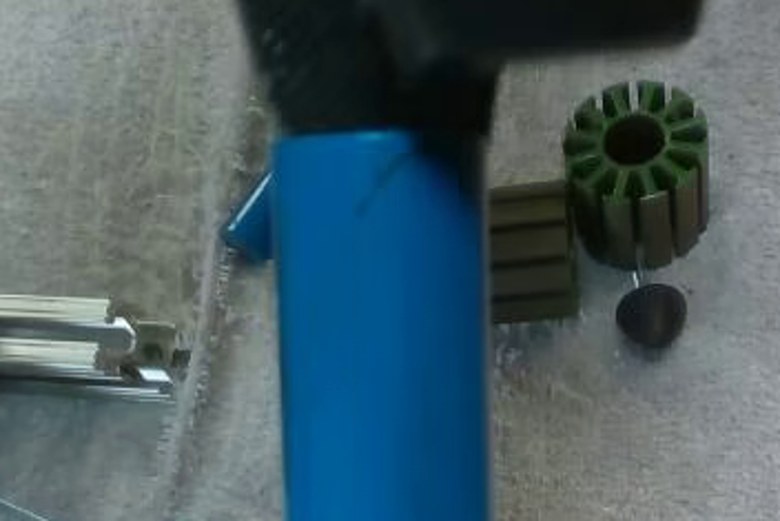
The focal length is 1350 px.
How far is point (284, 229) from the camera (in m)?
0.094
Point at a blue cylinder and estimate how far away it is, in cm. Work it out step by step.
Location: (377, 209)
Edge pixels: (286, 500), (487, 495)
Size in pixels = sqrt((487 - 286)^2 + (500 - 495)^2) = 201 px
True size: about 1.4 cm
Depth = focal length * true size / size in pixels = 1350 * 1.4 / 201 = 9.4 cm
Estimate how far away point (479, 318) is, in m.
0.094
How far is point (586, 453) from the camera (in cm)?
38.5
